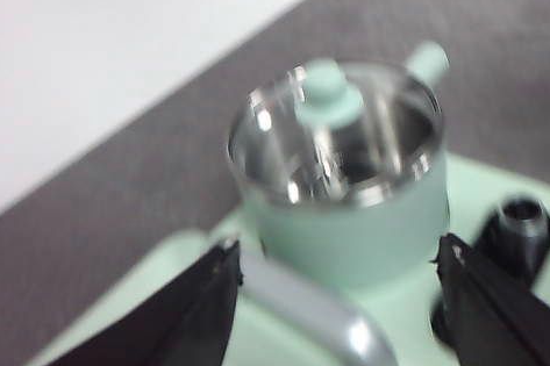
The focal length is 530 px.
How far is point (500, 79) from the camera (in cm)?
64.9
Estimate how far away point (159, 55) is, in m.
0.74
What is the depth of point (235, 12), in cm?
83.8
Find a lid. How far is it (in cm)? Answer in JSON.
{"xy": [344, 110], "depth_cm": 36.4}
